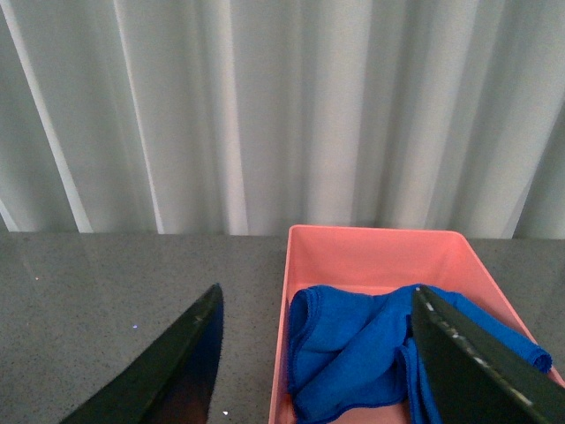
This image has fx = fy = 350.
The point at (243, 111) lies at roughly 567 millimetres from the camera.
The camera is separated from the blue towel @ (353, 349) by 375 millimetres.
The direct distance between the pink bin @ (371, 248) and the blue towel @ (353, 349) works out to 182 millimetres.
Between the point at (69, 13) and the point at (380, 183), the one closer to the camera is the point at (69, 13).
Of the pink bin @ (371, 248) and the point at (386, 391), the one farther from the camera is the pink bin @ (371, 248).
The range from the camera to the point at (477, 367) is 72 millimetres.
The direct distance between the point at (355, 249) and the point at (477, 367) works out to 457 millimetres.
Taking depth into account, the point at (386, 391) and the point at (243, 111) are 443 millimetres apart.
